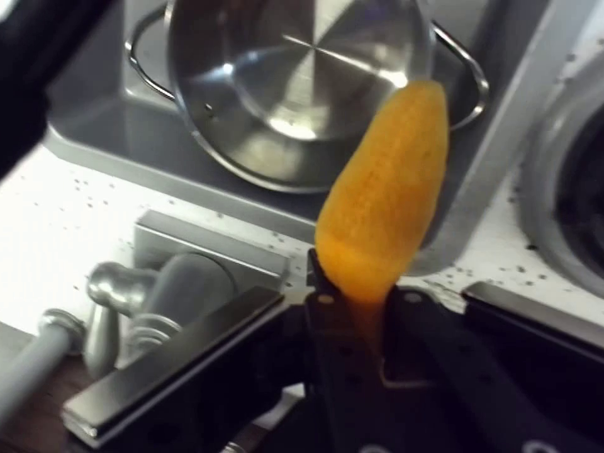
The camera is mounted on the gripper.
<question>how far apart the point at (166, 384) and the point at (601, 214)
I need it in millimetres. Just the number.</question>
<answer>199</answer>
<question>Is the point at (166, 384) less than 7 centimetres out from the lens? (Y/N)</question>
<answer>N</answer>
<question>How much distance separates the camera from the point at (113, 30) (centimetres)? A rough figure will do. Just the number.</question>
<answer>25</answer>
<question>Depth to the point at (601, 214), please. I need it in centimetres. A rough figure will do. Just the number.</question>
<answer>21</answer>
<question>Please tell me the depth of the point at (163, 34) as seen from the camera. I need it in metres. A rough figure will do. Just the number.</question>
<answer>0.24</answer>
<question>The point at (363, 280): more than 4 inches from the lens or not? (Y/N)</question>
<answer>Y</answer>
